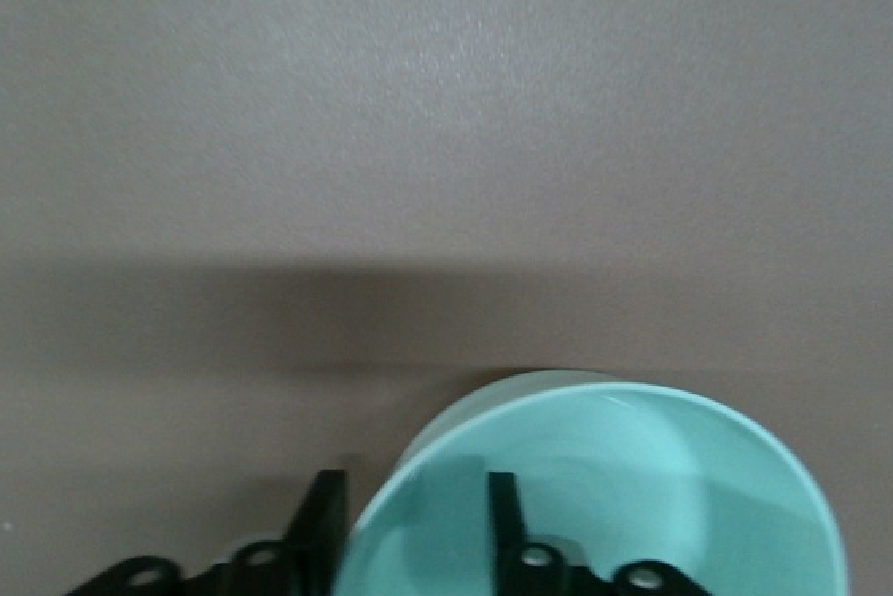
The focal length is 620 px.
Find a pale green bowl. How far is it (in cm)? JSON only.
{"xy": [632, 472], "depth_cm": 16.3}
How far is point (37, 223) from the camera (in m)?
0.146
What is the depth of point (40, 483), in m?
0.156
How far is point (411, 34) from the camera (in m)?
0.146
